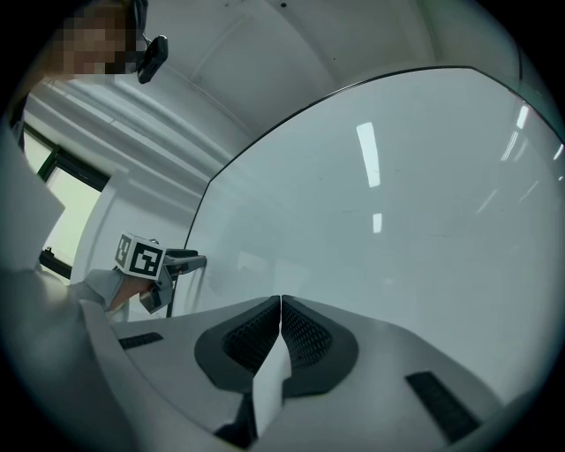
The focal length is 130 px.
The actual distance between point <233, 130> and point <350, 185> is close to 195.8 centimetres.
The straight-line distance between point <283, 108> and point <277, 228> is 211.3 centimetres.
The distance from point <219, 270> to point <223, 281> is 3.4 centimetres.
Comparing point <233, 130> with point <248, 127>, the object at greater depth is point <248, 127>.
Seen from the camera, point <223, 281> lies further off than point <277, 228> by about 3.7 centimetres.
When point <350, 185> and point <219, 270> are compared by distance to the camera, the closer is point <350, 185>.
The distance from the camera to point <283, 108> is 148.0 centimetres.
